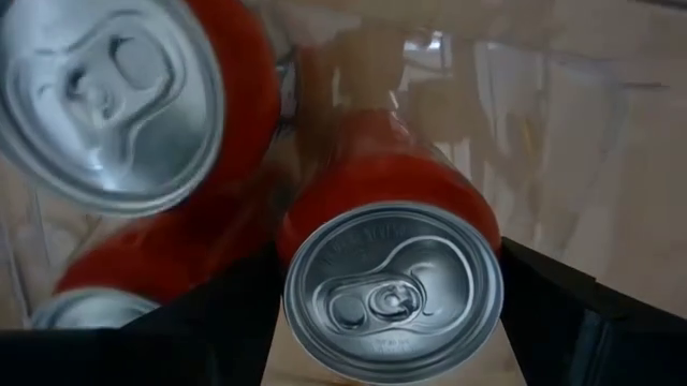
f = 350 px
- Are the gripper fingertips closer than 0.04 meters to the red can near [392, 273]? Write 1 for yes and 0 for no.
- 1
